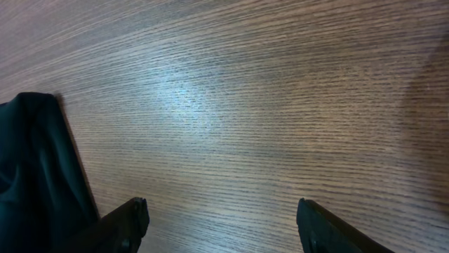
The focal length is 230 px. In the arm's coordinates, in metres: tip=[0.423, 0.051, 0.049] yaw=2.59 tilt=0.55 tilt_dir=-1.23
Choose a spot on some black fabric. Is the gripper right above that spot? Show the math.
Black fabric: at (47, 209)
Going straight down, the gripper lands at: (262, 172)
Error right in the image ≈ -0.251 m
Error up in the image ≈ -0.079 m
Image right, in the arm's axes = (cos(yaw), sin(yaw)) = (cos(2.59), sin(2.59)) = (-0.852, 0.524)
Image up, in the arm's axes = (-sin(yaw), cos(yaw)) = (-0.524, -0.852)
Move = error right * image right + error up * image up = -0.251 * (-0.852, 0.524) + (-0.079) * (-0.524, -0.852) = (0.255, -0.064) m
Goal = tip + move = (0.423, 0.051) + (0.255, -0.064) = (0.678, -0.013) m
Length of the move = sqrt(0.255^2 + (-0.064)^2) = 0.263 m
Lined up (within 0.02 m)? 0.263 >= 0.02, so no
